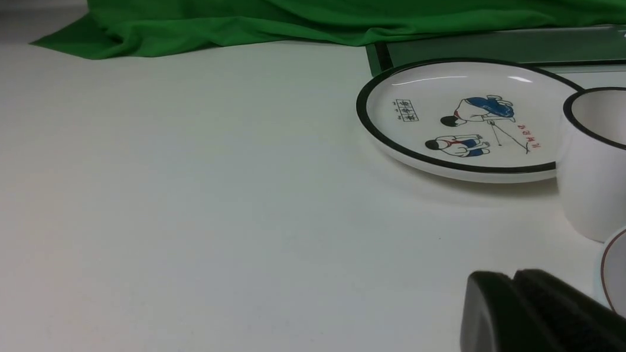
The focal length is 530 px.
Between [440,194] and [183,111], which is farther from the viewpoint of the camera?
[183,111]

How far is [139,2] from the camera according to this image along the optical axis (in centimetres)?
59.7

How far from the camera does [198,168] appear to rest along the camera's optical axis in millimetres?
405

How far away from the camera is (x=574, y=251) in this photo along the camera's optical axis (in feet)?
1.044

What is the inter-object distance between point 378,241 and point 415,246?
0.88 inches

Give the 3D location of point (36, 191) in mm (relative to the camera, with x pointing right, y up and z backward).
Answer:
(-202, -11, -388)

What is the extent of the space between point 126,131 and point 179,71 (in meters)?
0.125

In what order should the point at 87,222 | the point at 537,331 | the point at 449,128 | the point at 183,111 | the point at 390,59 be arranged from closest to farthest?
the point at 537,331
the point at 87,222
the point at 449,128
the point at 183,111
the point at 390,59

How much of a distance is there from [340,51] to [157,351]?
402 mm

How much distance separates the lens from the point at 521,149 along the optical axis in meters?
0.398

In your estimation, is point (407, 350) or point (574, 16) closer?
point (407, 350)

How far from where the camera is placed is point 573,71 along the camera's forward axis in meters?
0.516

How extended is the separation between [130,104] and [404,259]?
0.310 metres

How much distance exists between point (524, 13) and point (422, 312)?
438 millimetres

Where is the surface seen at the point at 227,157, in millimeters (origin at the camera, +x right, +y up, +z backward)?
(-67, 14, -416)

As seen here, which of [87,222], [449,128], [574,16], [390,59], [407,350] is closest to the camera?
[407,350]

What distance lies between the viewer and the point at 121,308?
293 millimetres

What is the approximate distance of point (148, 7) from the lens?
60.0 cm

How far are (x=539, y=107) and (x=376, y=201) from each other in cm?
18.0

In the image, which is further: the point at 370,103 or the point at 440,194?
the point at 370,103

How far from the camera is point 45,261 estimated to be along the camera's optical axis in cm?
32.6

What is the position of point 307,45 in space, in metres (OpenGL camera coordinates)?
(-0.006, 0.146, -0.597)

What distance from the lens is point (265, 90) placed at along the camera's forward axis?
510mm
